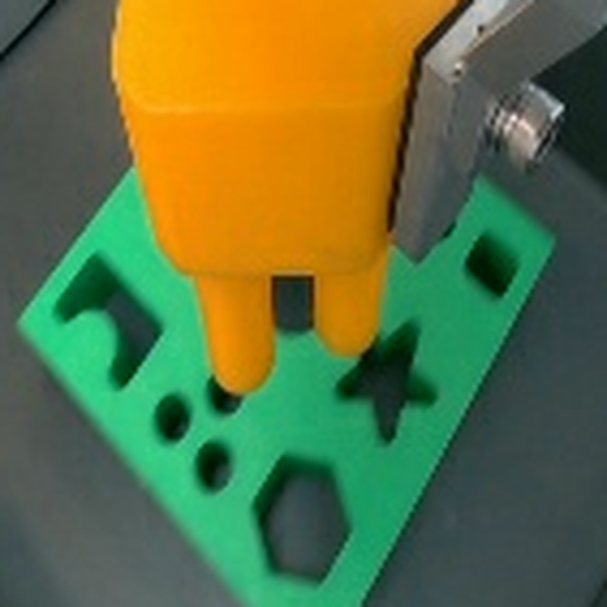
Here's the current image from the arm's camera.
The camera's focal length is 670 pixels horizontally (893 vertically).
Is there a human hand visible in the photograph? No, there is not.
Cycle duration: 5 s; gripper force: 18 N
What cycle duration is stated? 5 s
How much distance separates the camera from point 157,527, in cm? about 41.6 cm
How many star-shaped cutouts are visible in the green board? There is one star-shaped cutout visible in the green board.
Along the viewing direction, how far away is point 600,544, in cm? about 40.7 cm
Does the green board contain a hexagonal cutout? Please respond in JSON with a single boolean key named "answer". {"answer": true}
